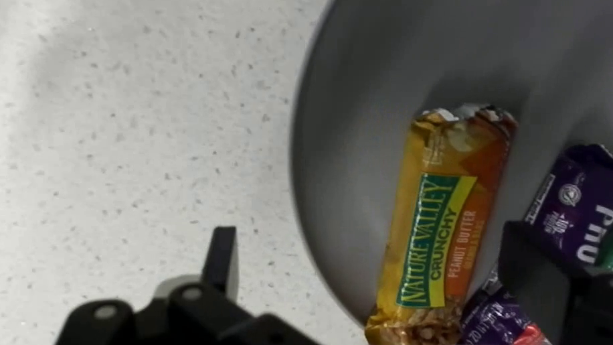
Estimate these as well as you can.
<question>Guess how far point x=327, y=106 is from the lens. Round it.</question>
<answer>22 cm.</answer>
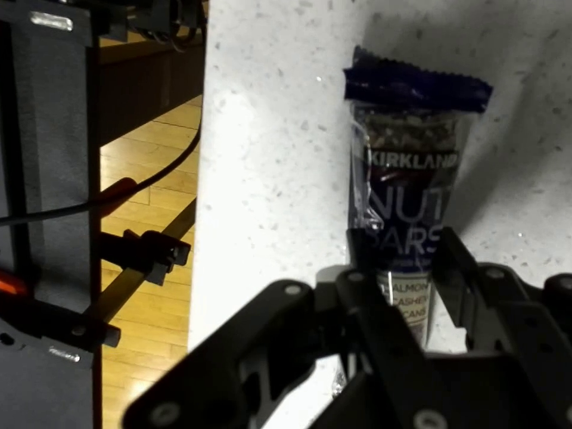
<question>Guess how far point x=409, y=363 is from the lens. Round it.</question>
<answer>8 cm.</answer>
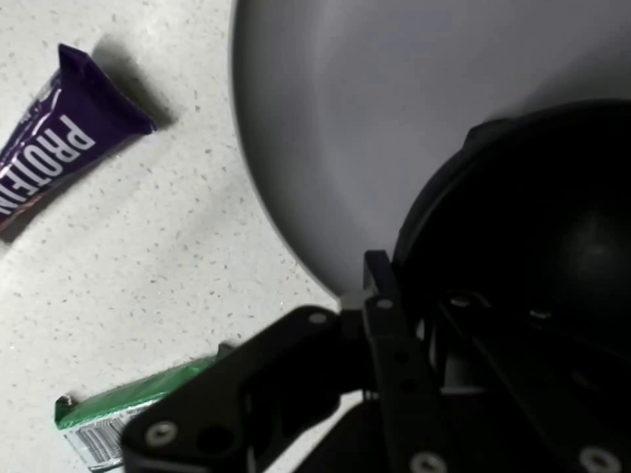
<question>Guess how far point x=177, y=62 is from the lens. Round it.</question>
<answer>21 cm.</answer>
